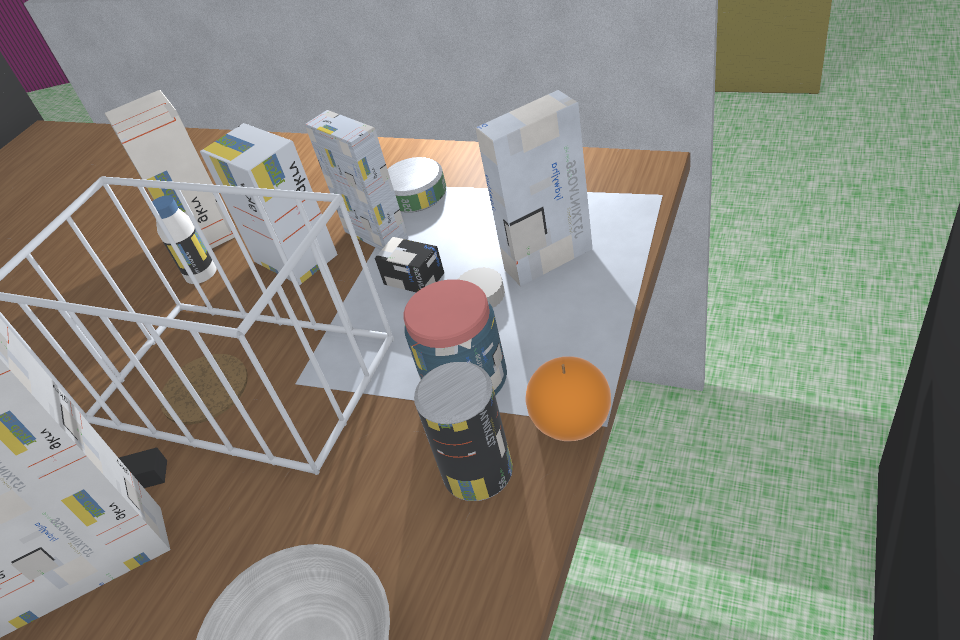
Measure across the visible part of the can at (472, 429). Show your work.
Physical size ≈ 6.3 cm
Edges: (429, 443), (500, 420)
Size in the image = √((500 - 429)² + (443 - 420)²) = 75 px
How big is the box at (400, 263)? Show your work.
Physical size ≈ 8.2 cm
Edges: (375, 258), (443, 272)
Size in the image = √((443 - 375)² + (272 - 258)²) = 69 px
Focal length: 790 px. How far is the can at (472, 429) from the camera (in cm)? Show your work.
Distance = focal length × physical size / size in the image = 790 × 6.3 / 75 = 66.4 cm
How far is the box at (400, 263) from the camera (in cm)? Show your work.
Distance = focal length × physical size / size in the image = 790 × 8.2 / 69 = 93.9 cm
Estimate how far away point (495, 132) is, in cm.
77.9
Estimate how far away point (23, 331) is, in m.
1.009
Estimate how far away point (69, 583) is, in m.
0.696
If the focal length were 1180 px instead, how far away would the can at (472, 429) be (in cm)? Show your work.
Distance = focal length × physical size / size in the image = 1180 × 6.3 / 75 = 99.1 cm
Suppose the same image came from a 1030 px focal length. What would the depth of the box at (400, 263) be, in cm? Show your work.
Distance = focal length × physical size / size in the image = 1030 × 8.2 / 69 = 122.4 cm
